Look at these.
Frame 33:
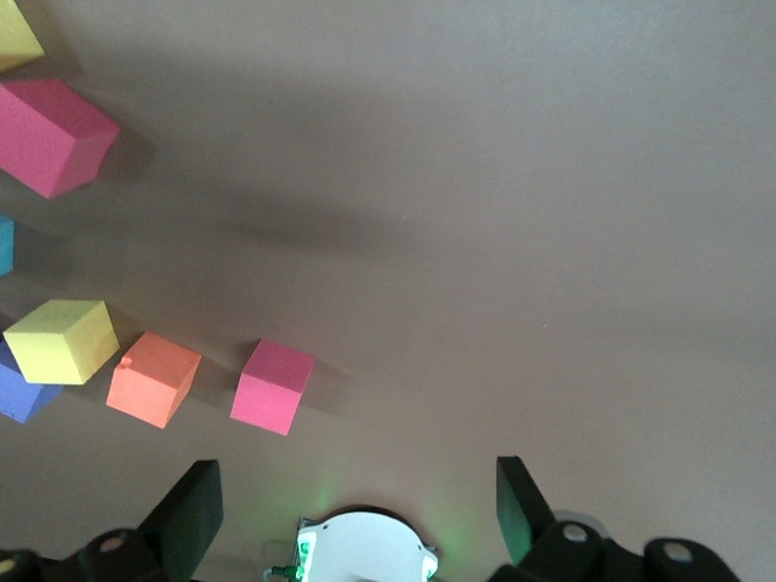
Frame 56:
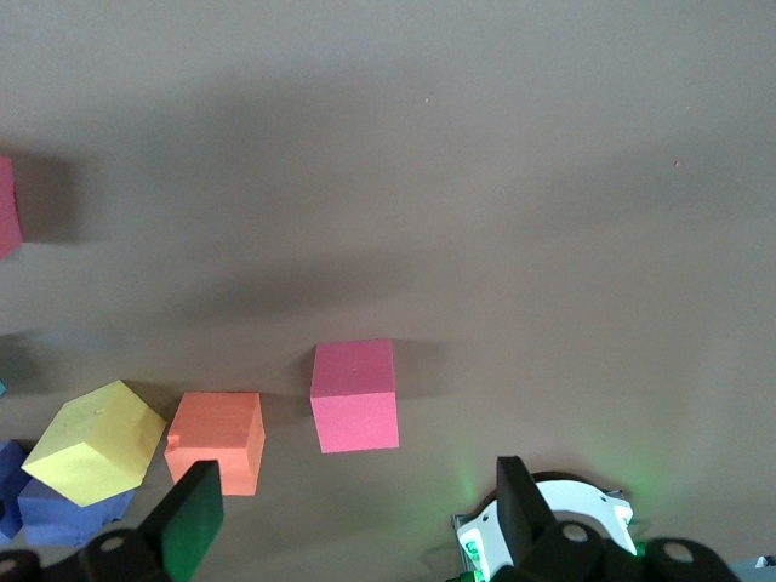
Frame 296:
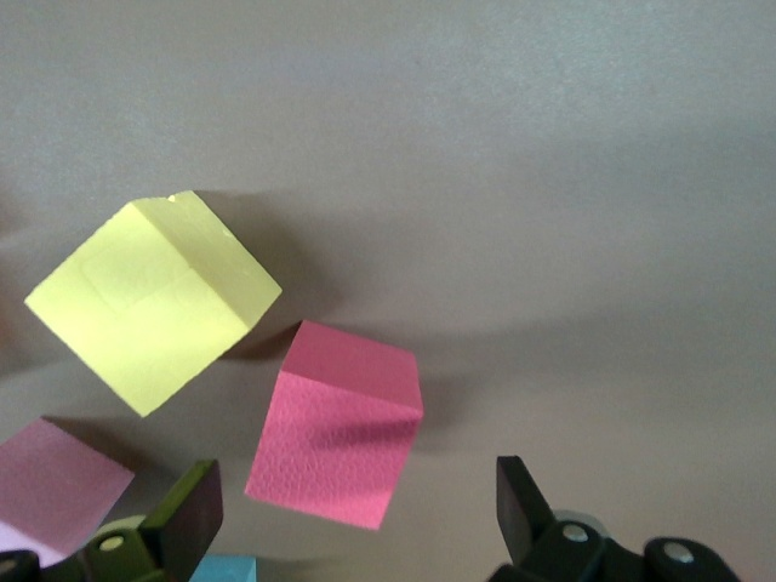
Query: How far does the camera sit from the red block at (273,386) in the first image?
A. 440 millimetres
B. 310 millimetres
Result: A
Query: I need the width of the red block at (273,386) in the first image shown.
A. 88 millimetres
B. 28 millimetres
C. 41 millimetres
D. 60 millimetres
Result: D
